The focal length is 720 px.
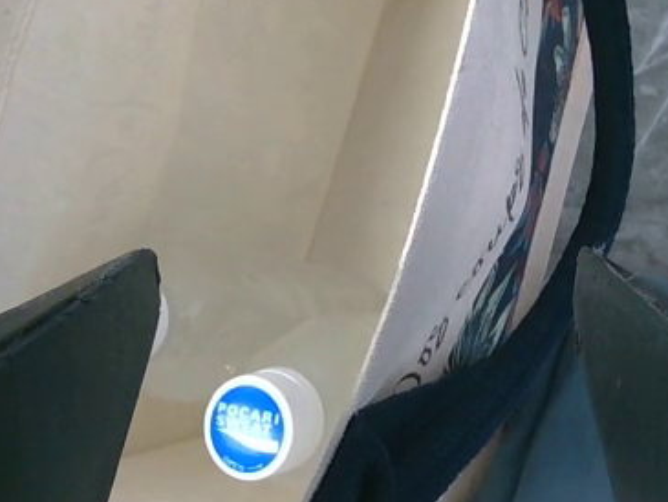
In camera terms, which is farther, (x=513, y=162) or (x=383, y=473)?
(x=513, y=162)

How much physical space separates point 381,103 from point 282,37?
0.288ft

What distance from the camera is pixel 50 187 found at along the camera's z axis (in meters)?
0.260

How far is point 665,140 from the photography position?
1.207 feet

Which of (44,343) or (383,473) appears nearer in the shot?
(44,343)

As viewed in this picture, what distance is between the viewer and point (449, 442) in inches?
7.56

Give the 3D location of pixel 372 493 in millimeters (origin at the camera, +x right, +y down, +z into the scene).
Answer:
(9, 54, 166)

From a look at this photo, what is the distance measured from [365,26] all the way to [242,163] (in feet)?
0.421

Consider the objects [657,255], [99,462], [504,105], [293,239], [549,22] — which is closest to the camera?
[99,462]

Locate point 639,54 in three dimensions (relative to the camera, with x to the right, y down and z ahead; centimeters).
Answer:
(16.8, -10.8, 37.7)

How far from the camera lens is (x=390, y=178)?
42.0 cm

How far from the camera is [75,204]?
27.0 centimetres

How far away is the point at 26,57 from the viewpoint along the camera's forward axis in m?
0.242

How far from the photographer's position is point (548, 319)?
0.821 ft

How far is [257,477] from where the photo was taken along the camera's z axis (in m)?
0.214

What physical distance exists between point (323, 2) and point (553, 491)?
0.888 feet

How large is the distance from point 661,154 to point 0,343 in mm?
351

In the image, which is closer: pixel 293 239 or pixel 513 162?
pixel 513 162

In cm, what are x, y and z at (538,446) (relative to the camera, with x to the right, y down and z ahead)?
(9.6, 9.0, 33.9)

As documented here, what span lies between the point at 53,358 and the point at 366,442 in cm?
7.6

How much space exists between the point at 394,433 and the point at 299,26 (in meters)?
0.254

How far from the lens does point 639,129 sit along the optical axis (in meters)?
0.374

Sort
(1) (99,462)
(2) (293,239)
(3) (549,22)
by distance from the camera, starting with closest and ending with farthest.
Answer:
1. (1) (99,462)
2. (3) (549,22)
3. (2) (293,239)
